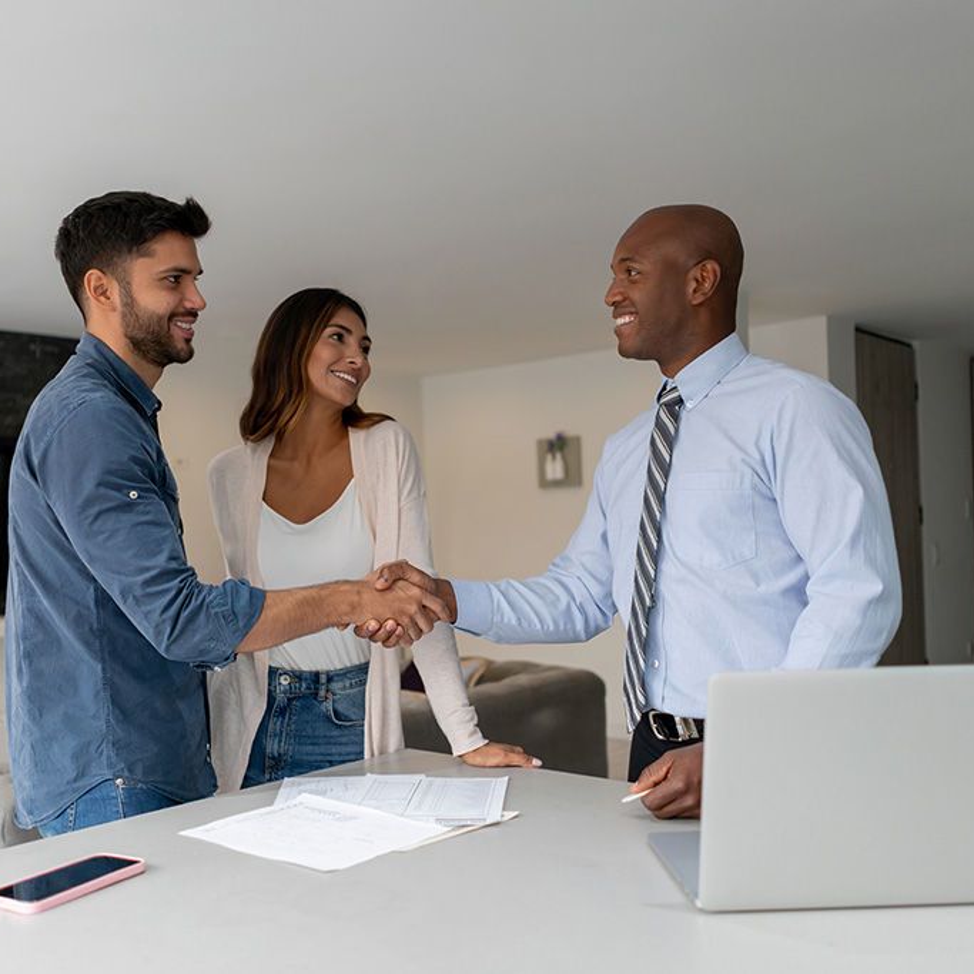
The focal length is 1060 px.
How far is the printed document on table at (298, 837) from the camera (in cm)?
120.8
